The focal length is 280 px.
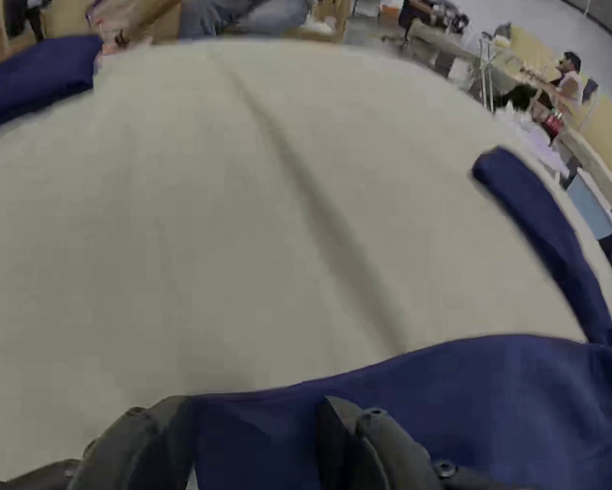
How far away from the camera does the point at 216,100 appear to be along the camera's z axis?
0.838 ft

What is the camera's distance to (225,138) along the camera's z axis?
0.21 m

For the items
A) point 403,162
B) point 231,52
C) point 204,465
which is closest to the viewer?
point 204,465

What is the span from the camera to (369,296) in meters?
0.15

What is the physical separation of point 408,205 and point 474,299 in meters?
0.08

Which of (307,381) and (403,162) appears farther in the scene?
(403,162)

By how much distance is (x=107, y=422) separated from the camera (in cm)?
7.9

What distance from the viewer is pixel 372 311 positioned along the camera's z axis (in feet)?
0.46

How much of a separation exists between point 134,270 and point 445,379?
169 millimetres

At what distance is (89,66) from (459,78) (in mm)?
3633

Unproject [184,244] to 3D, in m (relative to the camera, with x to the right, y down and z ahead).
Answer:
(-0.066, -0.002, 0.142)

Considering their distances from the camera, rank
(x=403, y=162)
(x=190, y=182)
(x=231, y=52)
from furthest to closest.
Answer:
(x=231, y=52)
(x=403, y=162)
(x=190, y=182)

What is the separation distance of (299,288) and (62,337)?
126mm

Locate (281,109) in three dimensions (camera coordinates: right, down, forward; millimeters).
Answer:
(-20, -136, 259)

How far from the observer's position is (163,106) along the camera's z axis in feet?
0.78

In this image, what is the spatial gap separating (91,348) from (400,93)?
48.0 cm

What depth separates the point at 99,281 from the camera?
4.60 inches

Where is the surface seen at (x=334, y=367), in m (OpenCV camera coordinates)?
(0.015, 0.055, 0.119)

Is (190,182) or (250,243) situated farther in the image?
(190,182)

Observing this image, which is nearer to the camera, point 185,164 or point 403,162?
point 185,164

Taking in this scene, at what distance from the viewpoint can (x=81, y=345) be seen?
0.312 ft

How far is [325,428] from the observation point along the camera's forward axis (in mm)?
87
